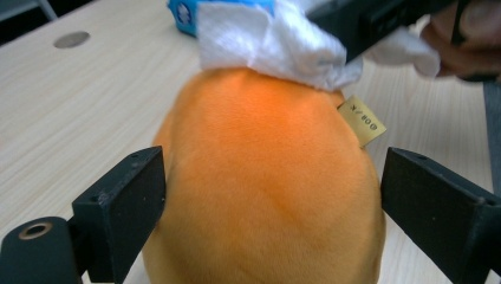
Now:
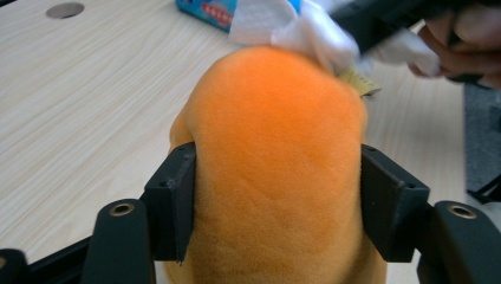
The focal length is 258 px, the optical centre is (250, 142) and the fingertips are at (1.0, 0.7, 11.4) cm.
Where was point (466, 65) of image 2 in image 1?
[477, 64]
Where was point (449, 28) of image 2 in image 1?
[454, 23]
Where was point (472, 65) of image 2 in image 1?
[484, 64]
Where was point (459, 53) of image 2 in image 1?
[467, 52]
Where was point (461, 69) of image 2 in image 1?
[472, 68]
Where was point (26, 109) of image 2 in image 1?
[27, 139]
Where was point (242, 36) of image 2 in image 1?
[213, 57]
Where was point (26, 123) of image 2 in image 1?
[25, 154]
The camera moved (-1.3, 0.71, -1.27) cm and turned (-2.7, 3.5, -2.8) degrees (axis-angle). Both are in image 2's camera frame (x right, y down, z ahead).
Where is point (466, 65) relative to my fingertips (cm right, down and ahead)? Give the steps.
In image 1: (477, 64)
Lens distortion: small
Corrected for the turn = (477, 64) rotated by (2.7, -3.5, 2.8) degrees = (457, 65)
Shift in x = 457 − 466 = -9 px, too small to triangulate
Estimated depth ≈ 16.0 cm
Right of the camera ≈ 13.6 cm
Down from the camera ≈ -4.8 cm
From the fingertips = (right, down, depth) − fingertips = (13.6, -4.8, 16.0) − (1.0, 0.7, 11.4) = (12.6, -5.5, 4.6) cm
Would closing now pinch that exact spot? no
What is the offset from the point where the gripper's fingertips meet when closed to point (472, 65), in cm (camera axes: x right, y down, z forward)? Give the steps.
In image 1: (484, 64)
Lens distortion: small
Corrected for the turn = (484, 64) rotated by (2.7, -3.5, 2.8) degrees = (463, 66)
Shift in x = 463 − 472 = -9 px, too small to triangulate
Estimated depth ≈ 15.9 cm
Right of the camera = (x − centre x) × depth / focal length = (472 − 250) × 15.9 / 258 = 13.7 cm
Down from the camera = (y − centre y) × depth / focal length = (65 − 142) × 15.9 / 258 = -4.7 cm
From the fingertips = (right, down, depth) − fingertips = (13.7, -4.7, 15.9) − (1.0, 0.7, 11.4) = (12.7, -5.4, 4.5) cm
Would closing now pinch that exact spot? no
